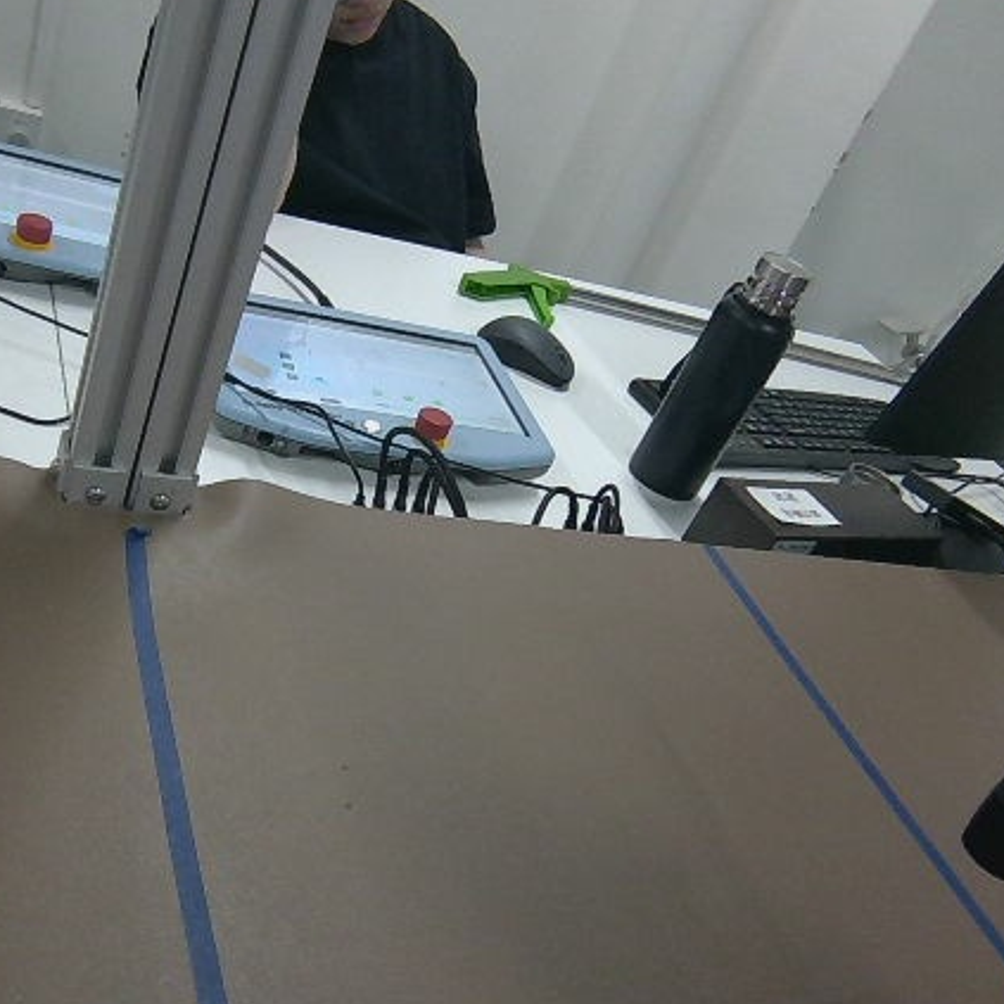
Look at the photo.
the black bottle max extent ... 23 cm
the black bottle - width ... 7 cm
